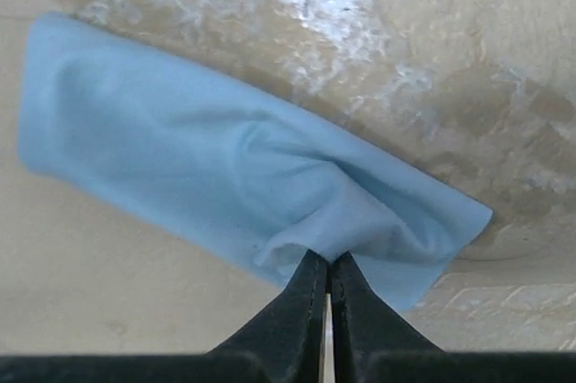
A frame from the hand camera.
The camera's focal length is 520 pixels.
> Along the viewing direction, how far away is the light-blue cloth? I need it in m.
0.153
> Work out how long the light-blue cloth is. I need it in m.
0.139
